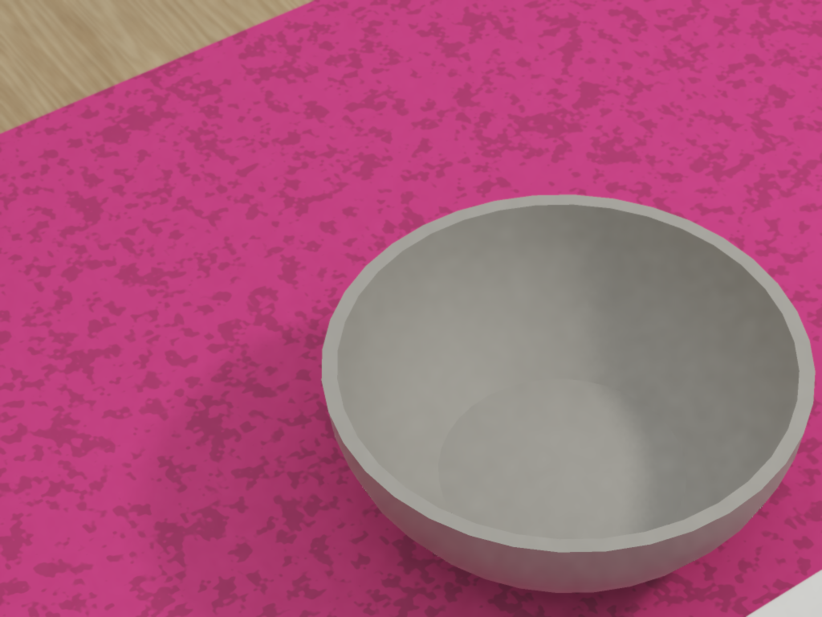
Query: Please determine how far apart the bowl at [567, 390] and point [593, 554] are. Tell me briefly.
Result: Approximately 75 mm.
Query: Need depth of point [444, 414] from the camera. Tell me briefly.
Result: Maybe 490 mm.
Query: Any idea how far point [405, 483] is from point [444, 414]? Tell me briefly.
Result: Roughly 24 mm in a straight line.
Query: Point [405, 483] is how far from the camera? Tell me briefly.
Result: Maybe 472 mm.
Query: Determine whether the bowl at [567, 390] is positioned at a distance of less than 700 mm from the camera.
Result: yep
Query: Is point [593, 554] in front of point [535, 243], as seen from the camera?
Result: yep
